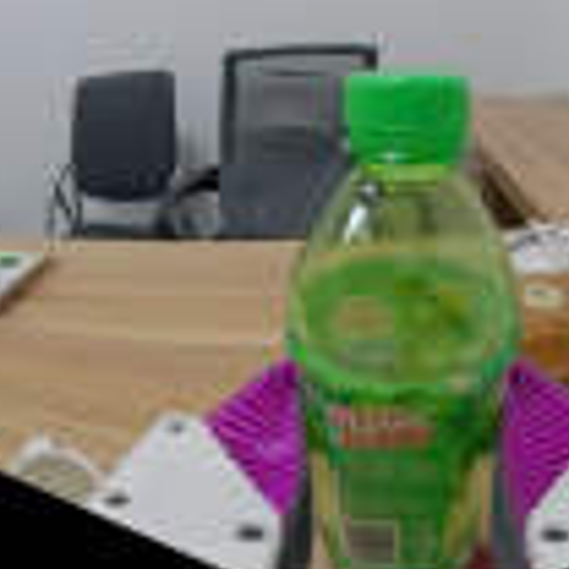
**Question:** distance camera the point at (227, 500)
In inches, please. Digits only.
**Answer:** 3.3

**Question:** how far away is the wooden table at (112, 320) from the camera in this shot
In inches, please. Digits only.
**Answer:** 18.0

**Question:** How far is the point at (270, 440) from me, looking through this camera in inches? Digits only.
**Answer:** 4.1

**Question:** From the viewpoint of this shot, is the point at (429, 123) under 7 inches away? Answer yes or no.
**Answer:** yes

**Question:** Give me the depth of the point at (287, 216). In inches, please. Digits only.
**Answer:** 39.4

